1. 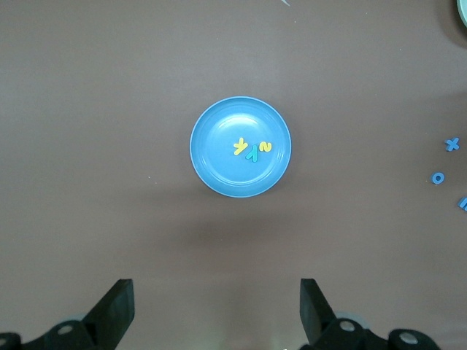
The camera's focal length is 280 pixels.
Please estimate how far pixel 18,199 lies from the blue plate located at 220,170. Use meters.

0.424

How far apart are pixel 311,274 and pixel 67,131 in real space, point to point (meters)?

0.600

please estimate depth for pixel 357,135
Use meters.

0.580

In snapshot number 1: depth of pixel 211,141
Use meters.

0.565

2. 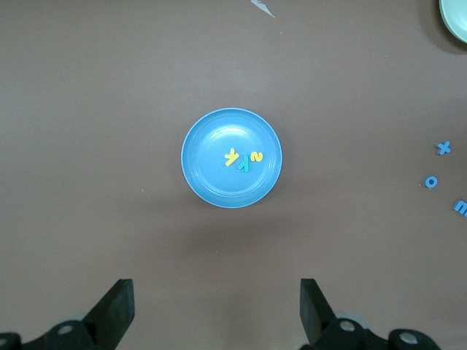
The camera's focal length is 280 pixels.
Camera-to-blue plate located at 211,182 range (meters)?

0.579

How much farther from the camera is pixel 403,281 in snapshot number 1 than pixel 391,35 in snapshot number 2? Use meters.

0.098

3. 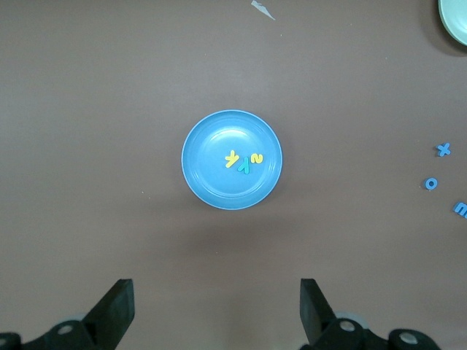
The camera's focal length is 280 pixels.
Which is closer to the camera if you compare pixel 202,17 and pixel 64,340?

pixel 64,340

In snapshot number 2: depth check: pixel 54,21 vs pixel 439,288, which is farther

pixel 439,288

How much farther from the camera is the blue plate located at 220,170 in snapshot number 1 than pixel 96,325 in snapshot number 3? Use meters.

0.464

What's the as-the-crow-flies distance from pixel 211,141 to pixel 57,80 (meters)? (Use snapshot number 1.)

0.319

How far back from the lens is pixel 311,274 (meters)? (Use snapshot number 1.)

0.636

